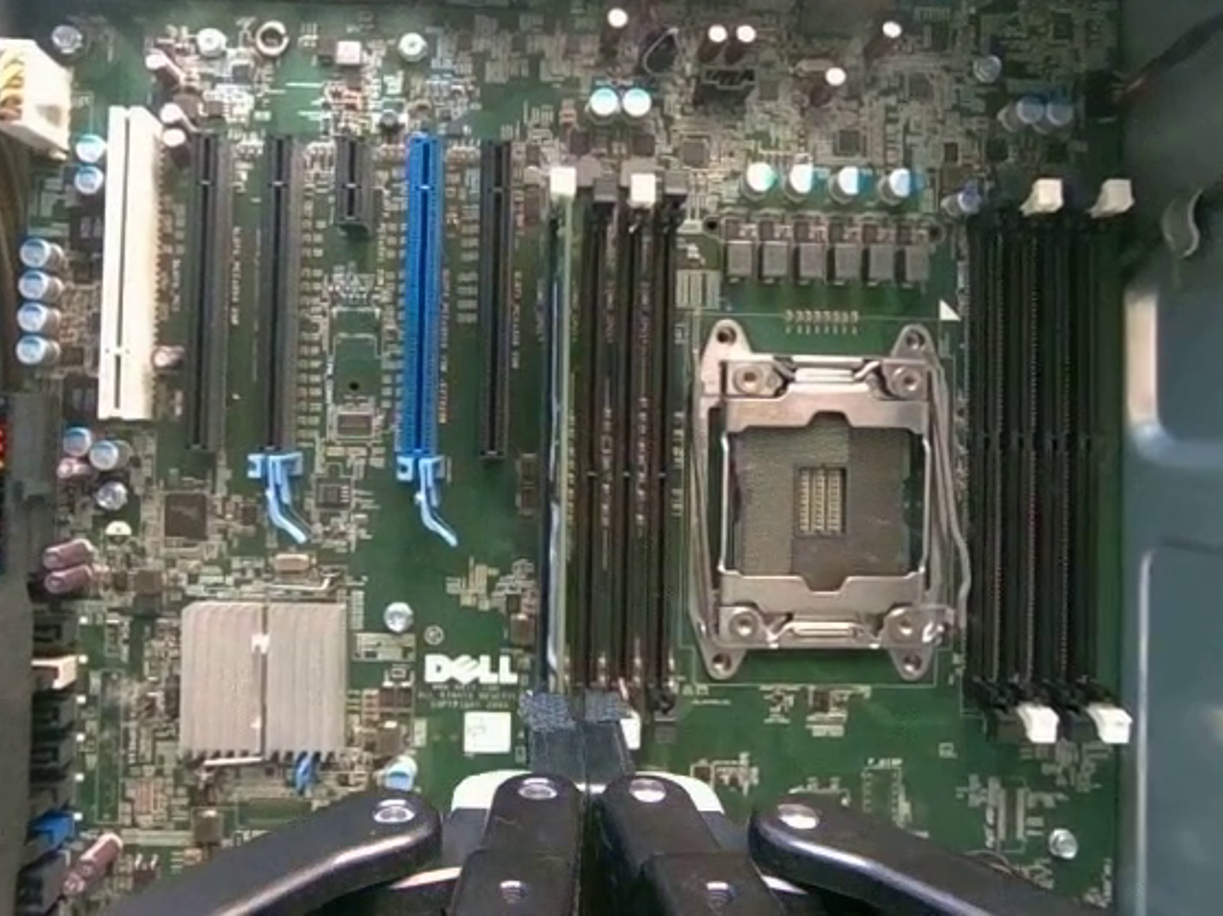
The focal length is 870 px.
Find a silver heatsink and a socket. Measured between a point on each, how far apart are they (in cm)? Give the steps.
Silver heatsink: at (264, 676), depth ~ 23.9 cm
Socket: at (818, 489), depth ~ 24.9 cm
Difference across the image ~ 16.5 cm
Depth difference = 24.9 - 23.9 = 1.0 cm
Straight-line distance = sqrt(difference across the image**2 + depth difference**2) = sqrt(16.5**2 + 1.0**2) = 16.5 cm
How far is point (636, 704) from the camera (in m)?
0.24
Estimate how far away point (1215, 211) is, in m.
0.23
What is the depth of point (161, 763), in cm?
24.4
